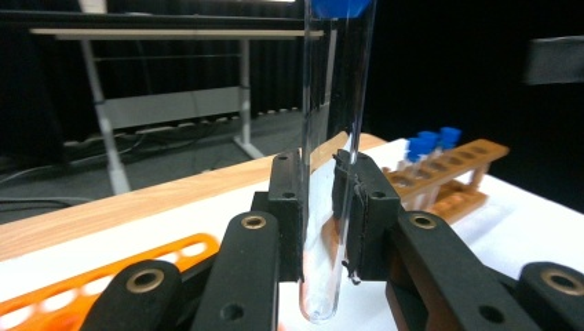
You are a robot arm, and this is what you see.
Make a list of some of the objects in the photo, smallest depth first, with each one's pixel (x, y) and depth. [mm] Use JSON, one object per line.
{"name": "orange plastic rack", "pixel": [94, 286], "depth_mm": 213}
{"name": "blue capped tube", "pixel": [418, 148], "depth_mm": 266}
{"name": "wooden test tube rack", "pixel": [453, 200], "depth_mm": 388}
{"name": "white metal frame desk", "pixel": [117, 175], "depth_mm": 1504}

